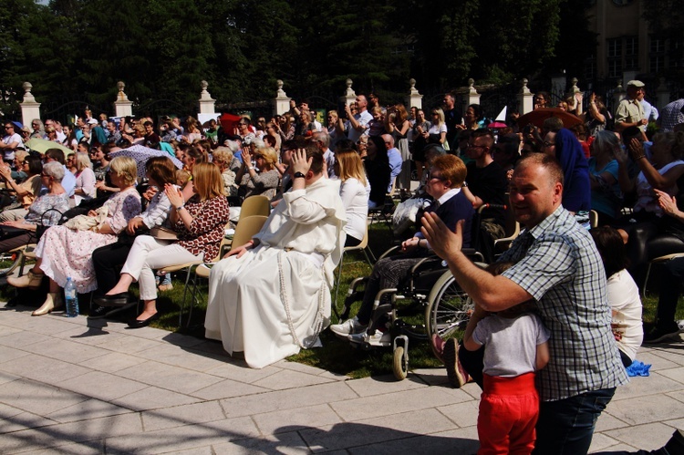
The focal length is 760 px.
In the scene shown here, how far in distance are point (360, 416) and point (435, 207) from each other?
200 cm

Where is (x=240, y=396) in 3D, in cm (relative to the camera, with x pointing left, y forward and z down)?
(71, 530, 117)

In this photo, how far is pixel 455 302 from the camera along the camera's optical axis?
5945 mm

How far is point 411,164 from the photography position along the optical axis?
15.4 metres

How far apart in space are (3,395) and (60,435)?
105 centimetres

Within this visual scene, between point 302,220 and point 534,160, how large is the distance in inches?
132

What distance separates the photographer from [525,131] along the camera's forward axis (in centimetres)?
1023

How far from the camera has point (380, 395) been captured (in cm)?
517

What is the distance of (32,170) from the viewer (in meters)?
10.8

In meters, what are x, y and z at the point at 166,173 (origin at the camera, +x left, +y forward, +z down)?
(1.79, 7.78, -0.55)

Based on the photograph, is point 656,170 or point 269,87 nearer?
point 656,170

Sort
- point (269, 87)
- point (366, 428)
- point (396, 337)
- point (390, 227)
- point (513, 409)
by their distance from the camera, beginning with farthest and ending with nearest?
point (269, 87)
point (390, 227)
point (396, 337)
point (366, 428)
point (513, 409)

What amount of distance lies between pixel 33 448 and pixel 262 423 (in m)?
1.38

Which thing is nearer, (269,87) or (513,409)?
(513,409)

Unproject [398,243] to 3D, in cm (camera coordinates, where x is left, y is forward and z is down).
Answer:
(-55, 746, 15)

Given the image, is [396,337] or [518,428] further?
[396,337]

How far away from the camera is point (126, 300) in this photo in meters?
7.11

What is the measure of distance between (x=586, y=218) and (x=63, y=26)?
171 ft

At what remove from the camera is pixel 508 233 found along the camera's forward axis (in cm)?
696

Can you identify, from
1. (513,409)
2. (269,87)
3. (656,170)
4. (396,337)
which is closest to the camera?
(513,409)

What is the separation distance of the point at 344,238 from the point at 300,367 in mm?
1419

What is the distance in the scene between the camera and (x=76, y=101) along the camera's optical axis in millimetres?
25641

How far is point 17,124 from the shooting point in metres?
20.3
